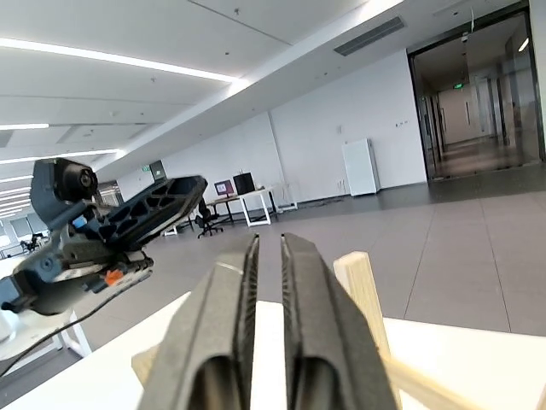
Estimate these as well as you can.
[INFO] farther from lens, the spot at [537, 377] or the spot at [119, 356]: The spot at [119, 356]
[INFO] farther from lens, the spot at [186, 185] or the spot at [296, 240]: The spot at [186, 185]
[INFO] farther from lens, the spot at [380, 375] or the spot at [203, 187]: The spot at [203, 187]
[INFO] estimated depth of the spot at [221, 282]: 67 mm
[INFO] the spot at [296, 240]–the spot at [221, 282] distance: 29 mm
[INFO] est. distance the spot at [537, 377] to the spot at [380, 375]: 438 mm
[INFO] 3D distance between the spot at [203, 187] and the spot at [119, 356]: 619 mm
